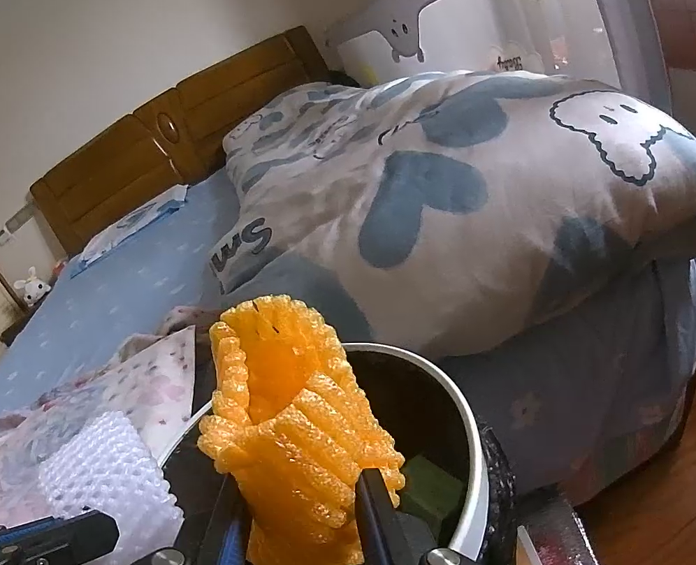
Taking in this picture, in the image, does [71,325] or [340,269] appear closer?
[340,269]

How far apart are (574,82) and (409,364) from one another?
45.7cm

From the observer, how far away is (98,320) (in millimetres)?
972

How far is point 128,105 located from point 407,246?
2294 mm

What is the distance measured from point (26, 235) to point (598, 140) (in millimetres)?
2788

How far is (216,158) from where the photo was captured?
2.174 m

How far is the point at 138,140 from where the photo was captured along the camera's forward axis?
204.9 centimetres

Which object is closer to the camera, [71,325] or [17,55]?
[71,325]

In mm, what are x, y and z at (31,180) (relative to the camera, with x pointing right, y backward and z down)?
(-1809, -1993, -709)

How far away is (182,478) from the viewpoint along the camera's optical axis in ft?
0.784

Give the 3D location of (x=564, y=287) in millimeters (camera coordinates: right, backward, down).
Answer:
(175, -320, -3)

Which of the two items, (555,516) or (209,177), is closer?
(555,516)

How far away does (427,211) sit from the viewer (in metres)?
0.345

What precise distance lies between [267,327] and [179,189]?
2.134m

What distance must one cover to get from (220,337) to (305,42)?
2354 millimetres

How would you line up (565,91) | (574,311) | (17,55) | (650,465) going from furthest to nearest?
1. (17,55)
2. (650,465)
3. (565,91)
4. (574,311)

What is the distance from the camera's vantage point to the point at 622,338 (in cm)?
41.5

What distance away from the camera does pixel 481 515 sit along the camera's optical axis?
5.73 inches

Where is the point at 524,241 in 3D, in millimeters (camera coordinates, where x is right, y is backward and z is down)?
(136, -313, -36)

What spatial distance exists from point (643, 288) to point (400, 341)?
316 millimetres

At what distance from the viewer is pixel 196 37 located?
196.5 cm

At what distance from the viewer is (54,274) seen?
212.8 centimetres

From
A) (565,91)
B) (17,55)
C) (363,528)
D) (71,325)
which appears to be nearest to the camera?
(363,528)
